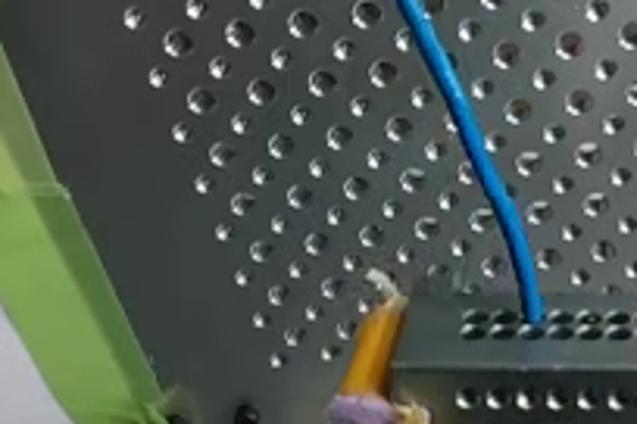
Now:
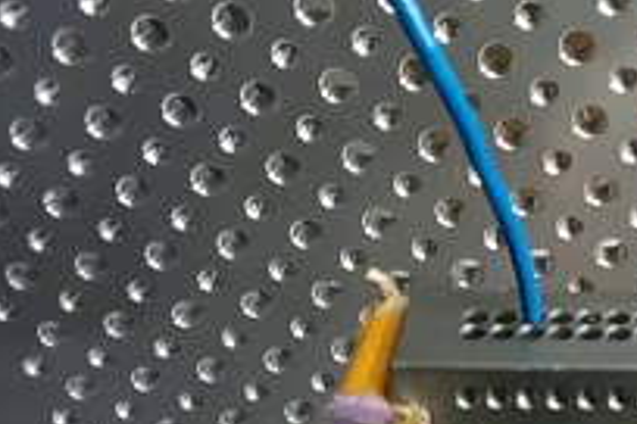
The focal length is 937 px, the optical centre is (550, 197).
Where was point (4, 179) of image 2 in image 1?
[193, 13]
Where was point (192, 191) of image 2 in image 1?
[351, 25]
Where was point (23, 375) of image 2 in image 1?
[194, 193]
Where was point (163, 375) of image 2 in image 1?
[314, 194]
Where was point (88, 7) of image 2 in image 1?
out of view
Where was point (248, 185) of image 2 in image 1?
[398, 20]
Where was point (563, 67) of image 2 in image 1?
out of view
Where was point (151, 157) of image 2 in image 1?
out of view
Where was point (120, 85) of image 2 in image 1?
out of view
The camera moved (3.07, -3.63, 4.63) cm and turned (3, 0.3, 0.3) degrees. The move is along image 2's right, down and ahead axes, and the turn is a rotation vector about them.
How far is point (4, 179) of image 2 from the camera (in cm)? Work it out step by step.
In image 1: (193, 13)
Lens distortion: small
With the camera's turn undone = (193, 13) rotated by (-3, -0.3, -0.3) degrees = (190, 65)
Shift in x = 190 - 4 = 186 px
Pixels from centre = 190 - 550 = -360 px
Depth = (focal length · move right - pixels from centre · move ahead) / shift = (937 · 3.07 - (-360) · 4.63) / 186 = (2876.59 - (-1666.8)) / 186 = 4543.39 / 186 = 24.4 cm
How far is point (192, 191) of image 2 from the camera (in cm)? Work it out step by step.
In image 1: (351, 25)
Lens distortion: small
With the camera's turn undone = (351, 25) rotated by (-3, -0.3, -0.3) degrees = (347, 76)
Shift in x = 347 - 192 = 155 px
Pixels from centre = 347 - 550 = -203 px
Depth = (focal length · move right - pixels from centre · move ahead) / shift = (937 · 3.07 - (-203) · 4.63) / 155 = (2876.59 - (-939.89)) / 155 = 3816.48 / 155 = 24.6 cm
